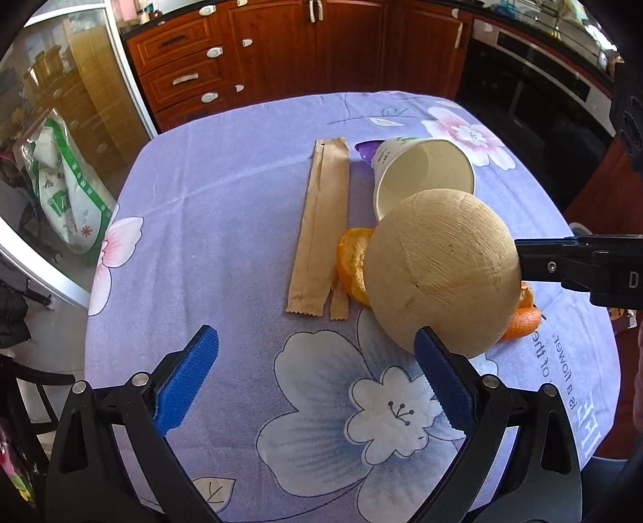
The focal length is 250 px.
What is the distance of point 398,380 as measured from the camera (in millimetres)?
140

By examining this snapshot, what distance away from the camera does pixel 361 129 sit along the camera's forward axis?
0.926 ft

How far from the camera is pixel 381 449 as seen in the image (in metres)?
0.118

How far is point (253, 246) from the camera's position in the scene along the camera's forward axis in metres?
0.197

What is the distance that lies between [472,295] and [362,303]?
0.266ft

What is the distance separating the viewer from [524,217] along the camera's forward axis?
0.679 feet

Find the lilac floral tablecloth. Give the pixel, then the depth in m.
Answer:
(225, 225), 0.210 m

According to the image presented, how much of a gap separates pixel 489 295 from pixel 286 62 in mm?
1251

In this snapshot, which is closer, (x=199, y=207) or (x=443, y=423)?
(x=443, y=423)

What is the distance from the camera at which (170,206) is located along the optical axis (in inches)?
9.01

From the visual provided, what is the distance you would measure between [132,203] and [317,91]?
3.880 ft

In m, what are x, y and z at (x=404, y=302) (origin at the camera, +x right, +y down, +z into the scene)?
(0.045, 0.021, 0.116)

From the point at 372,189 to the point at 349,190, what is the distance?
0.074 ft

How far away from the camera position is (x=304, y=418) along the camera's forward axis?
13.2 cm

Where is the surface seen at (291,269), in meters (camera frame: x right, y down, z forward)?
(-0.017, 0.006, 0.185)

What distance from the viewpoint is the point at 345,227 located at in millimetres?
200

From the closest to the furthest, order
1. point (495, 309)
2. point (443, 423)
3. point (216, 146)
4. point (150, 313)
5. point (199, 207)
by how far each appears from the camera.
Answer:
point (495, 309)
point (443, 423)
point (150, 313)
point (199, 207)
point (216, 146)
